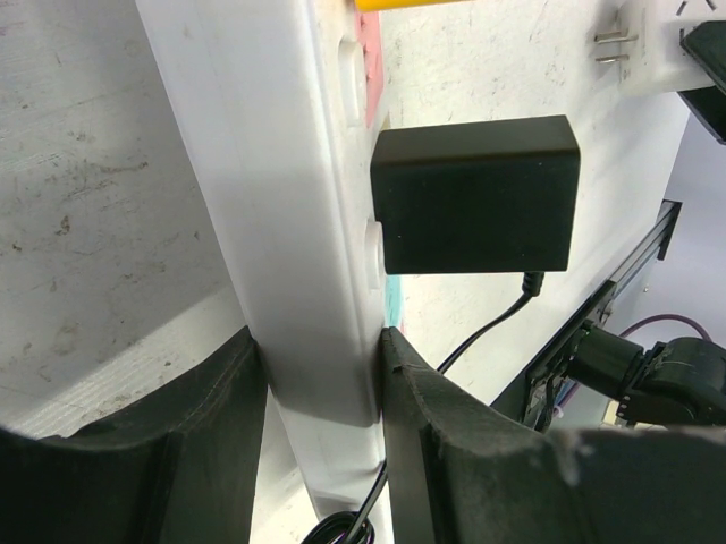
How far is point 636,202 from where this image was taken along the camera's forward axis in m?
0.536

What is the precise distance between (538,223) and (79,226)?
11.6cm

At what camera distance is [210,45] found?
7.6 cm

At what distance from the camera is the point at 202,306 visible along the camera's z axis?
162 mm

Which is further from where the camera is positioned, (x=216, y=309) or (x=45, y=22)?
(x=216, y=309)

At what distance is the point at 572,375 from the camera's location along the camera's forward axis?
1.724 ft

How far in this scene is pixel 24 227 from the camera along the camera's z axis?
0.374 feet

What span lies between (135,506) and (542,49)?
0.286m

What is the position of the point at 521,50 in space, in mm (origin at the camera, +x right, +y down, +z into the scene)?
(80, -112, 251)

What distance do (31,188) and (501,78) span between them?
21.4cm

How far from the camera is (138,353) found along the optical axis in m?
0.150

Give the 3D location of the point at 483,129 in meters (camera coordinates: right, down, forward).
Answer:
(0.030, -0.036, 0.125)

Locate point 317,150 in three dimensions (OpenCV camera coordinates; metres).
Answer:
(-0.008, -0.021, 0.086)

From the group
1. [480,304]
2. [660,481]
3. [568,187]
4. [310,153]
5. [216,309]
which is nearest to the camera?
[660,481]

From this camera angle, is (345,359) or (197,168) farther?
(345,359)

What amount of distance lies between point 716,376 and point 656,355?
0.061 meters

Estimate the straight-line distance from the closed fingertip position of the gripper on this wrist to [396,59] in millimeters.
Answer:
109

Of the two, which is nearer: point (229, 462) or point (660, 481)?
point (660, 481)

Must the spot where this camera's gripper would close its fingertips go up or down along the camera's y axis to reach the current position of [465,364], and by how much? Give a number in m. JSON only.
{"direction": "down", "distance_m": 0.047}

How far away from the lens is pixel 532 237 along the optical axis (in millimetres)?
125

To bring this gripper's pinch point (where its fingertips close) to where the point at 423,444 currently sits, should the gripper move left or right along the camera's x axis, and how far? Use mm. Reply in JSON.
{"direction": "right", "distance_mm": 20}

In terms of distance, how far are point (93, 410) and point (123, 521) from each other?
0.106 meters

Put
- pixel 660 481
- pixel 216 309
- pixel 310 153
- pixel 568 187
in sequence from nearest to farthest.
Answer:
pixel 660 481 < pixel 310 153 < pixel 568 187 < pixel 216 309

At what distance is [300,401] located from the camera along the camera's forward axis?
13.2 cm

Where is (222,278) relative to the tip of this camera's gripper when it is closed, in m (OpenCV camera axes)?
(-0.035, -0.017, 0.015)

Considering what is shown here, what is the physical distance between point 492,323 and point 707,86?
0.198 metres

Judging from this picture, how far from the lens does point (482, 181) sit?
117 millimetres
